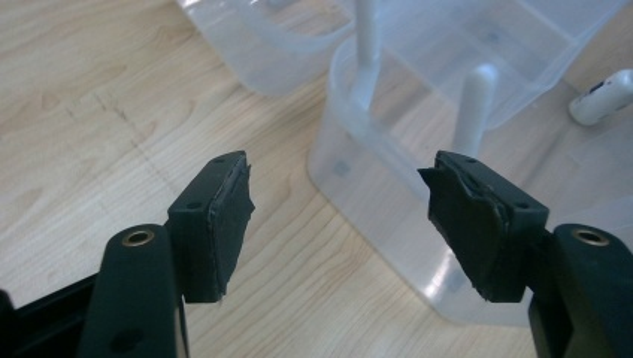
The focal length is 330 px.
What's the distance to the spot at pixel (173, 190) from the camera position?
approx. 22.4 cm
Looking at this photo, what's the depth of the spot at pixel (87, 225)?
approx. 20.4 cm
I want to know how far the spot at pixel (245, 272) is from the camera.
approx. 21.2 cm
